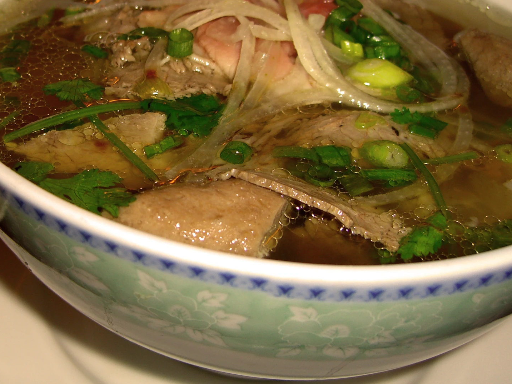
Need depth of the sliced meatball at (x=209, y=214) from the camera. I need it in inches.
8.5 in
Actual length of the sliced meatball at (x=209, y=214), please. I need it in inches.
1.6 in
What is the longest dimension of the sliced cooked beef at (x=331, y=205)? I need it in inches.
1.9 in
distance camera the sliced cooked beef at (x=331, y=205)
I need it in inches.
9.0 in
